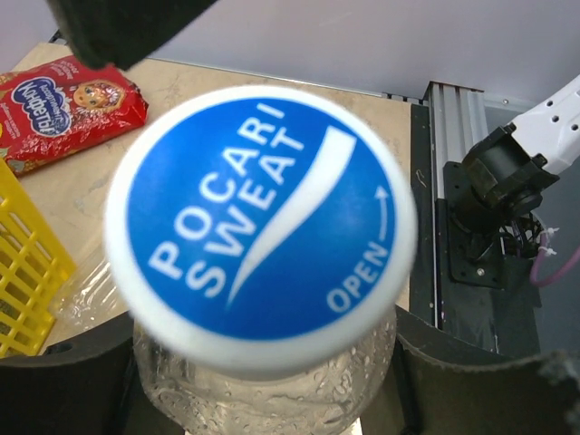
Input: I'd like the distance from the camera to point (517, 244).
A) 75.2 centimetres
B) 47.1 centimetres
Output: B
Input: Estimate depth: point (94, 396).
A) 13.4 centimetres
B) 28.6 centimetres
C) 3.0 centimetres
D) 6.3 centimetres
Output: D
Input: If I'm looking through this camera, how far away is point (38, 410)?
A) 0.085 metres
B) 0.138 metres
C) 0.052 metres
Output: C
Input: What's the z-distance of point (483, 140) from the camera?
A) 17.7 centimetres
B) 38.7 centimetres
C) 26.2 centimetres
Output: B
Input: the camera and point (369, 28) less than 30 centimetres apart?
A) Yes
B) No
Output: B
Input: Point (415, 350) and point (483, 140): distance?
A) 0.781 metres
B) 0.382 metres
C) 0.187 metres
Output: B
